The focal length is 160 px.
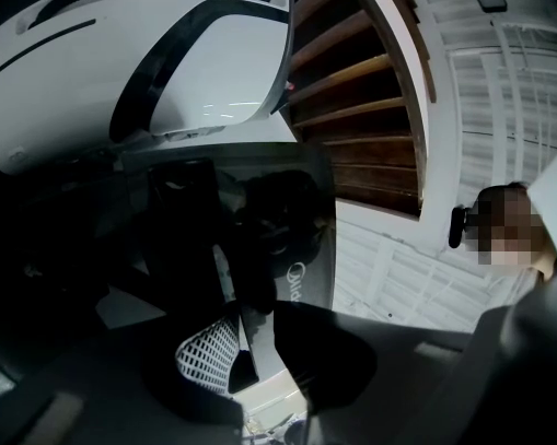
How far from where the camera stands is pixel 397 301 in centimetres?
181.2

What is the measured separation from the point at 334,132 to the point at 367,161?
414 millimetres

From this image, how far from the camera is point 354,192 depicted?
6.513 feet

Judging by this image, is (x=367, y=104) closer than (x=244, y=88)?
No

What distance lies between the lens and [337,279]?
2.737m

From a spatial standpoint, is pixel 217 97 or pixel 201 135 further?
pixel 201 135

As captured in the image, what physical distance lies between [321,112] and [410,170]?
35.64 inches

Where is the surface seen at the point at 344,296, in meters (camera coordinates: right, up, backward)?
(1.155, -1.280, -2.663)

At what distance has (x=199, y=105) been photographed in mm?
312

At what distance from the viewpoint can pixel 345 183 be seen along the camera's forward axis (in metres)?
1.893

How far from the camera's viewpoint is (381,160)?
1.312m

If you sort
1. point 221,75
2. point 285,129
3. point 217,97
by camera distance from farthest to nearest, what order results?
point 285,129 → point 217,97 → point 221,75

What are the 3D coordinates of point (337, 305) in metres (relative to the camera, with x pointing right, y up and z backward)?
(1.120, -1.535, -2.836)

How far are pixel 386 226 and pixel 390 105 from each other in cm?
111.6

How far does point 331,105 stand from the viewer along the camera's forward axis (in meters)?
1.225

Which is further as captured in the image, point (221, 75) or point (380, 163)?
point (380, 163)

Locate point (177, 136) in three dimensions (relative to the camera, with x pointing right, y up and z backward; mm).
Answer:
(-711, 633, -981)

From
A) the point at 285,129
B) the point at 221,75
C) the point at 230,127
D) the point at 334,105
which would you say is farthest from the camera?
the point at 285,129

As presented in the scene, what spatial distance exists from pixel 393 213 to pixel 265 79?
5.472 ft

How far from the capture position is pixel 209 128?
1000 mm

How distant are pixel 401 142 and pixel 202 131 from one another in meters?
1.527

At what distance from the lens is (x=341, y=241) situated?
2.494m

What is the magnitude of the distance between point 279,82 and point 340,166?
5.584 ft
